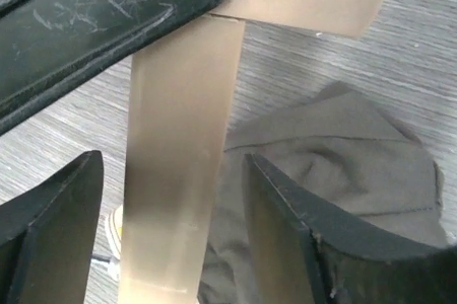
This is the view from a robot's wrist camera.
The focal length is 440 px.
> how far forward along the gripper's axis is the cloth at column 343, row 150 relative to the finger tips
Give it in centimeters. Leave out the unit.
4.9
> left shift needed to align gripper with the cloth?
nope
